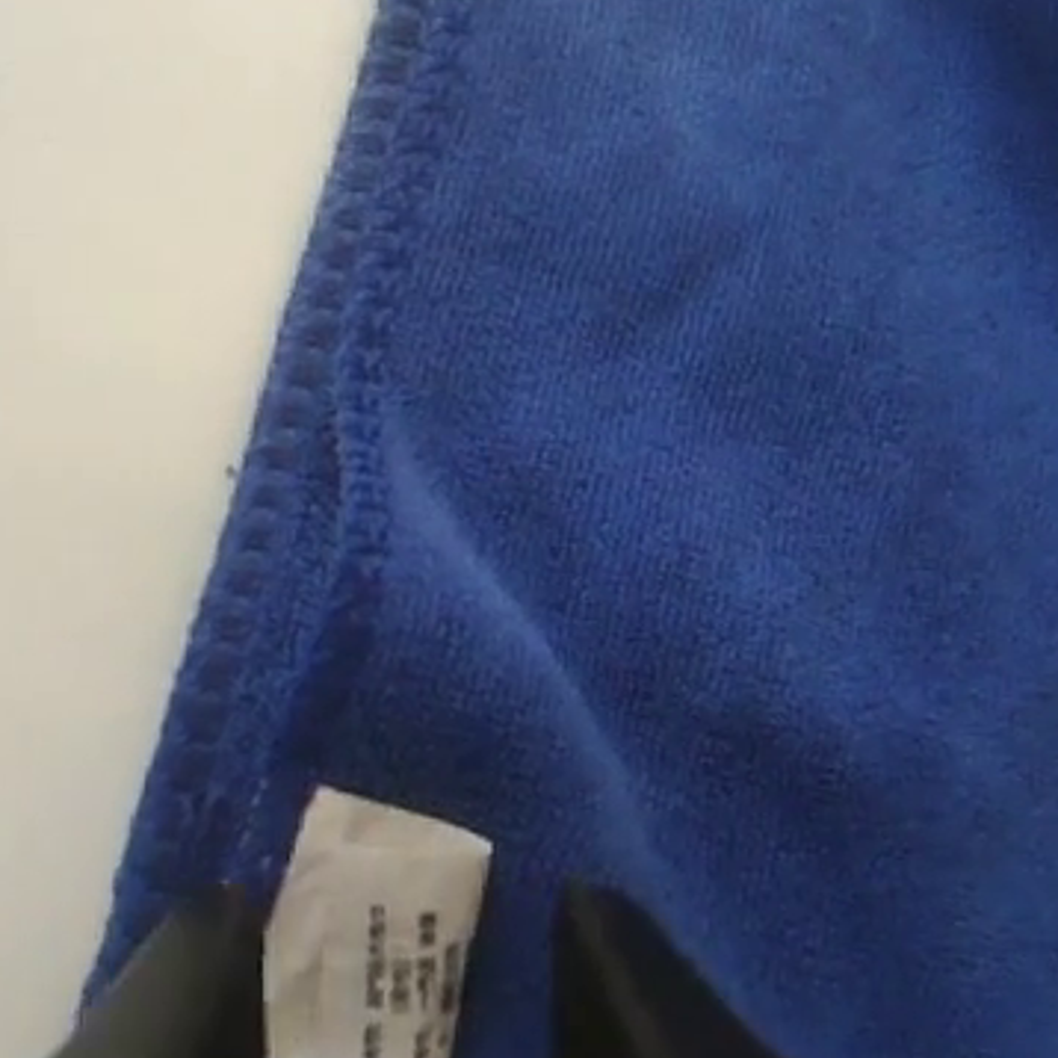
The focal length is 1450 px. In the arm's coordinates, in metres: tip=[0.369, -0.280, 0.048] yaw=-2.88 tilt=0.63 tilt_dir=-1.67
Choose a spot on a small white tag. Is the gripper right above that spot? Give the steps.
Small white tag: at (382, 891)
Going straight down, the gripper lands at: (388, 991)
Gap right in the picture ≈ -0.001 m
Gap up in the picture ≈ 0.009 m
Picture right, in the arm's axes = (cos(yaw), sin(yaw)) = (cos(-2.88), sin(-2.88)) = (-0.966, -0.259)
Picture up, in the arm's axes = (-sin(yaw), cos(yaw)) = (0.259, -0.966)
Move = gap right * picture right + gap up * picture up = -0.001 * (-0.966, -0.259) + 0.009 * (0.259, -0.966) = (0.003, -0.008) m
New position = tip + move = (0.369, -0.280) + (0.003, -0.008) = (0.372, -0.288) m
Distance to move = sqrt(0.003^2 + (-0.008)^2) = 0.009 m
Lined up (within 0.02 m)? 0.009 < 0.02, so yes
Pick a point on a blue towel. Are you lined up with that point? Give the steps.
Blue towel: at (790, 486)
Going straight down, the gripper lands at: (388, 991)
Gap right in the picture ≈ 0.044 m
Gap up in the picture ≈ 0.050 m
Picture right, in the arm's axes = (cos(yaw), sin(yaw)) = (cos(-2.88), sin(-2.88)) = (-0.966, -0.259)
Picture up, in the arm's axes = (-sin(yaw), cos(yaw)) = (0.259, -0.966)
Move = gap right * picture right + gap up * picture up = 0.044 * (-0.966, -0.259) + 0.050 * (0.259, -0.966) = (-0.030, -0.060) m
New position = tip + move = (0.369, -0.280) + (-0.030, -0.060) = (0.339, -0.340) m
Distance to move = sqrt((-0.030)^2 + (-0.060)^2) = 0.067 m
Lined up (within 0.02 m)? 0.067 >= 0.02, so no
